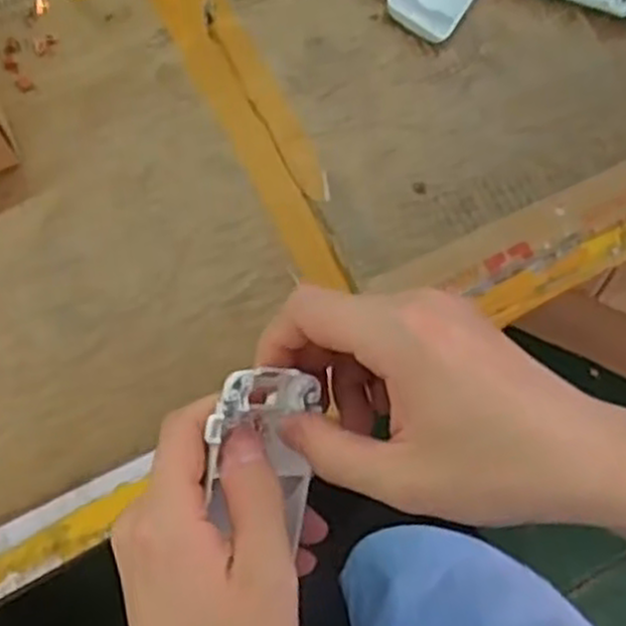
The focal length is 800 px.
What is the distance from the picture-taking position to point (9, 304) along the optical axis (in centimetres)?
45.0

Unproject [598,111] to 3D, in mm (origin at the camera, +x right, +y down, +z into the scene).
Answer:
(178, -126, 504)

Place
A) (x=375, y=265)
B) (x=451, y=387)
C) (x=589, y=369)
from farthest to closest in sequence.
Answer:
(x=589, y=369), (x=375, y=265), (x=451, y=387)

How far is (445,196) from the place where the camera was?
48.0cm

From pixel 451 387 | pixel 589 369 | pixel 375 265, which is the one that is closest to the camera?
pixel 451 387

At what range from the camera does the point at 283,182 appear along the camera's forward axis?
1.548 feet

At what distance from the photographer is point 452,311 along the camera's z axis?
11.64 inches

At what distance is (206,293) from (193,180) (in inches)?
2.70

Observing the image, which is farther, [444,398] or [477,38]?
[477,38]

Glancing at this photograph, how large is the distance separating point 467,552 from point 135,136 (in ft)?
1.111

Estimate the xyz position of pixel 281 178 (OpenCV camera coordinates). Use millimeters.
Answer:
(-19, -80, 472)

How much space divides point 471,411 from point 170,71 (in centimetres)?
30.7

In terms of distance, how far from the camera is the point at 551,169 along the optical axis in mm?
491

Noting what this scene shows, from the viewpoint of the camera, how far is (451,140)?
0.489m

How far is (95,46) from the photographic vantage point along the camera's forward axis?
48.6cm

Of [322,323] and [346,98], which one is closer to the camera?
[322,323]

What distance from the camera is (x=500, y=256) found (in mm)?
474

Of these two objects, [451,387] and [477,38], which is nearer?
[451,387]

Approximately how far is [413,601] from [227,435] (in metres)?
0.235

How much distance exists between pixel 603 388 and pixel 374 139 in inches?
33.01

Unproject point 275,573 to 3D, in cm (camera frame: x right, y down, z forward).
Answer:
(-1.4, 9.4, 29.3)

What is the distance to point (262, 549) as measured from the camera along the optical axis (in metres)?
0.293

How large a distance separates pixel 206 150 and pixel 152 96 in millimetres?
50
